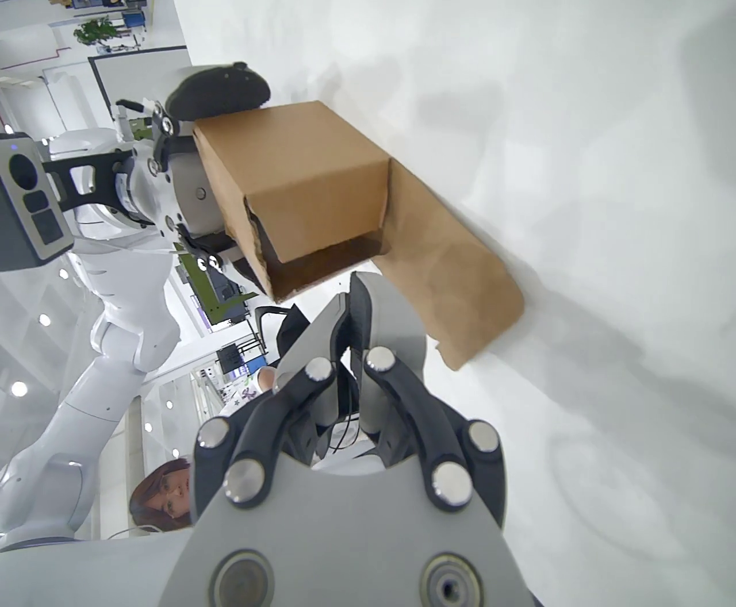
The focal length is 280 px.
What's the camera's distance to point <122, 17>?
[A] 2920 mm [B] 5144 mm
A

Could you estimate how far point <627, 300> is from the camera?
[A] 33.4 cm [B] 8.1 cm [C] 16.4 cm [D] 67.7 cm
B

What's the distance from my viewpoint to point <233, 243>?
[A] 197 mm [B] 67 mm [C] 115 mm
A

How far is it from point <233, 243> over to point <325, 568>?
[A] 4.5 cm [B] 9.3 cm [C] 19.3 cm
C

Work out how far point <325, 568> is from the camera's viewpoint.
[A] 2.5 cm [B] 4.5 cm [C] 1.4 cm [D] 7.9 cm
B

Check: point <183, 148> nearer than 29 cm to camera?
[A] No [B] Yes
B

